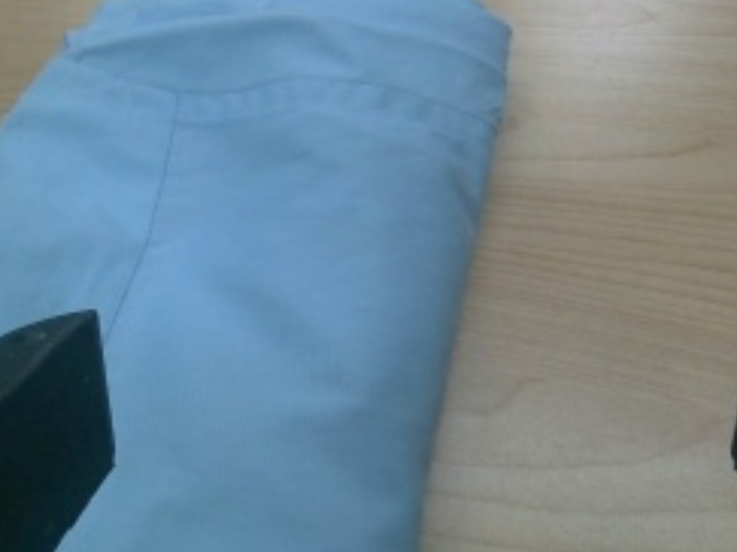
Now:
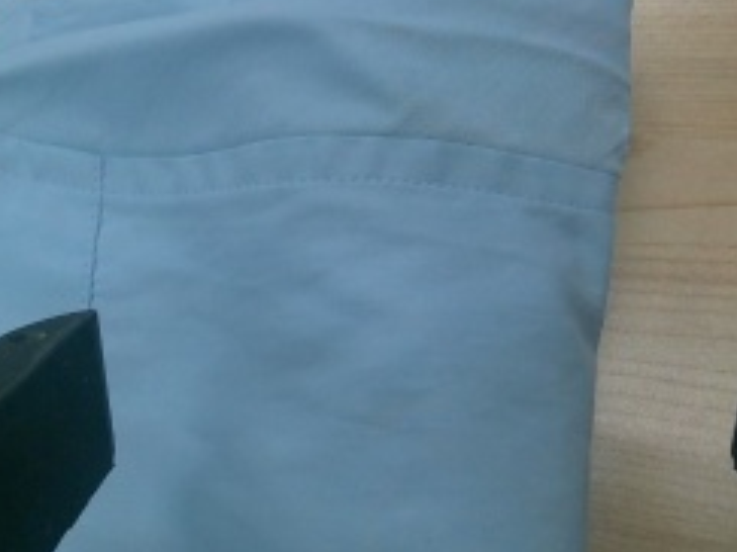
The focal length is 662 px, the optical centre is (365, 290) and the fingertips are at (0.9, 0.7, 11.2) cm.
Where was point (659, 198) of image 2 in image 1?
[526, 153]
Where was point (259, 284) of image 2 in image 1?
[271, 163]
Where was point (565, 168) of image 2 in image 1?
[459, 115]
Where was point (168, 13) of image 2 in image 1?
[226, 14]
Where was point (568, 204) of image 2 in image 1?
[459, 135]
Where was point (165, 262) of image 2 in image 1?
[213, 155]
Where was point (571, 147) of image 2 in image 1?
[464, 104]
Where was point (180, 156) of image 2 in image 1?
[227, 94]
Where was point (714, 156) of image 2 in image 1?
[561, 130]
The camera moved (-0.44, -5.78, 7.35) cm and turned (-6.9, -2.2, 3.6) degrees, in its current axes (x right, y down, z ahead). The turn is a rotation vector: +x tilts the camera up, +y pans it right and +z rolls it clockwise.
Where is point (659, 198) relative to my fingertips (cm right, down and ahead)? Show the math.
Same point in image 1: (526, 153)
Lens distortion: small
With the camera's turn undone = (526, 153) rotated by (6.9, 2.2, -3.6) degrees = (547, 54)
Shift in y = 54 − 198 = -144 px
Pixels from centre = 54 − 290 = -236 px
Depth = (focal length × move down − pixels from centre × move ahead) / shift = (662 × (-5.78) − (-236) × 7.35) / (-144) = (-3826.36 − (-1734.6)) / (-144) = -2091.76 / (-144) = 14.5 cm
Right of the camera = (x − centre x) × depth / focal length = (659 − 365) × 14.5 / 662 = 6.4 cm
Down from the camera = (y − centre y) × depth / focal length = (198 − 290) × 14.5 / 662 = -2.0 cm
From the fingertips = (right, down, depth) − fingertips = (6.4, -2.0, 14.5) − (0.9, 0.7, 11.2) = (5.5, -2.7, 3.3) cm
Is that point where the fingertips would close? no
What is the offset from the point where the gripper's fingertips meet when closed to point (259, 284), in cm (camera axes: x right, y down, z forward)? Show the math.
Same point in image 1: (271, 163)
Lens distortion: small
With the camera's turn undone = (271, 163) rotated by (6.9, 2.2, -3.6) degrees = (284, 84)
Shift in y = 84 − 284 = -200 px
Pixels from centre = 84 − 290 = -206 px
Depth = (focal length × move down − pixels from centre × move ahead) / shift = (662 × (-5.78) − (-206) × 7.35) / (-200) = (-3826.36 − (-1514.1)) / (-200) = -2312.26 / (-200) = 11.6 cm
Right of the camera = (x − centre x) × depth / focal length = (259 − 365) × 11.6 / 662 = -1.9 cm
Down from the camera = (y − centre y) × depth / focal length = (284 − 290) × 11.6 / 662 = -0.1 cm
From the fingertips = (right, down, depth) − fingertips = (-1.9, -0.1, 11.6) − (0.9, 0.7, 11.2) = (-2.8, -0.8, 0.4) cm
Is that point where the fingertips would close? maybe
